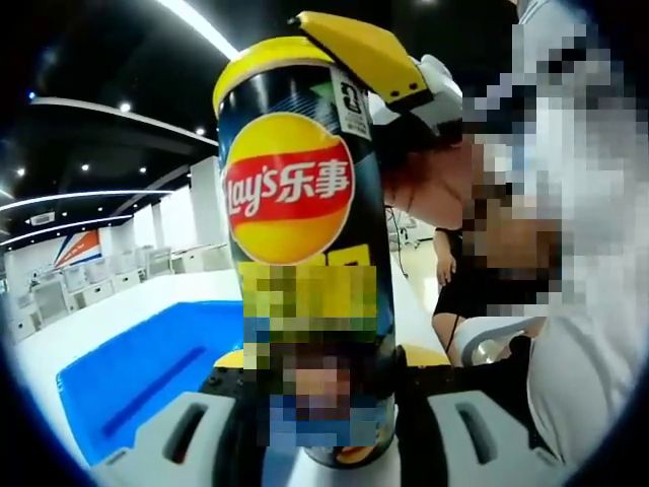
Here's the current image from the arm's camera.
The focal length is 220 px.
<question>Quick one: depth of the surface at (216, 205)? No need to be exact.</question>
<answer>3577 millimeters</answer>
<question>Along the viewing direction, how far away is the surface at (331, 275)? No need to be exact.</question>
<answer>62 millimeters</answer>
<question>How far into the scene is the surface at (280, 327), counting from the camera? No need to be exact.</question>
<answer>62 millimeters</answer>
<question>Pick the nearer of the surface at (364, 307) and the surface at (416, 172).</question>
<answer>the surface at (364, 307)</answer>
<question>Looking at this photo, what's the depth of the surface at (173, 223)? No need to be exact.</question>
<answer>4214 millimeters</answer>
